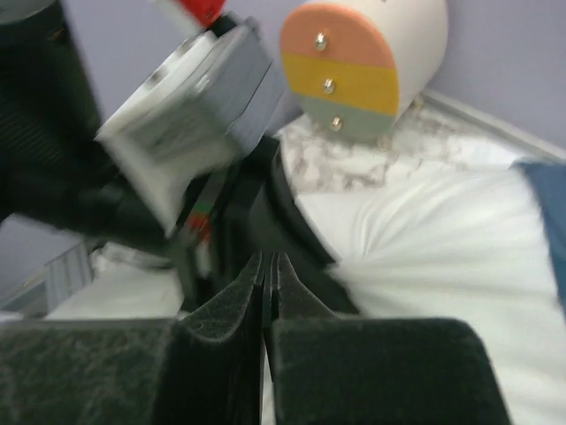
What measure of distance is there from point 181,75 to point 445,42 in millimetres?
582

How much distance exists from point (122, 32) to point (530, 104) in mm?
647

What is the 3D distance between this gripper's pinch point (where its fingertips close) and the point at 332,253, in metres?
0.068

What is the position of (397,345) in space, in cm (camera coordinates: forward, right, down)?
(3.3, 1.1, 1.2)

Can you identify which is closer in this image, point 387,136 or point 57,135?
point 57,135

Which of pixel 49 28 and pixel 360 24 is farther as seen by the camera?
pixel 360 24

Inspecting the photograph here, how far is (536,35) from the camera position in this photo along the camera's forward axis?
1.552 feet

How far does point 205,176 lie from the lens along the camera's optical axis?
154 mm

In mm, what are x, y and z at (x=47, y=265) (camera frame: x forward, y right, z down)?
(709, -488, 105)

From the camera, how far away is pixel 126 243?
0.589ft

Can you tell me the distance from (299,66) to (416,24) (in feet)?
0.652

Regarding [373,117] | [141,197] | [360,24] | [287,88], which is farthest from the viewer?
[287,88]

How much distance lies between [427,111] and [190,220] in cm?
64.3

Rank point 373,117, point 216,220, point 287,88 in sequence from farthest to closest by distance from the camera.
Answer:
1. point 287,88
2. point 373,117
3. point 216,220

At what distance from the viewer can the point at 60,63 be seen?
5.00 inches

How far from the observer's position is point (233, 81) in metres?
0.098

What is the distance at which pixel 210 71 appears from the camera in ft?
0.301

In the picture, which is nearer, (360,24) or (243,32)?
(243,32)

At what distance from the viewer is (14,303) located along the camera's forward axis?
0.674m

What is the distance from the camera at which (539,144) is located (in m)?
0.550

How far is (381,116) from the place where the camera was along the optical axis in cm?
56.5

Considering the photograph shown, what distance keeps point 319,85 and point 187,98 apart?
1.813 ft

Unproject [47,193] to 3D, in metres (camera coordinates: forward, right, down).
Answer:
(0.165, -0.114, -0.010)

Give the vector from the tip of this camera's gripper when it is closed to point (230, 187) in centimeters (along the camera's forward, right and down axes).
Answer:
(0.2, -1.7, -3.0)

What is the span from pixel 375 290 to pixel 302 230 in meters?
0.056

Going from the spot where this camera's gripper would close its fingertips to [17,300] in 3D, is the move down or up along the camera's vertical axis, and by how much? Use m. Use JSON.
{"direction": "down", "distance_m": 0.151}

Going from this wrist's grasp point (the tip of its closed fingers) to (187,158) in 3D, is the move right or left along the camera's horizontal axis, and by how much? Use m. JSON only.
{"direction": "left", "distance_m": 0.025}
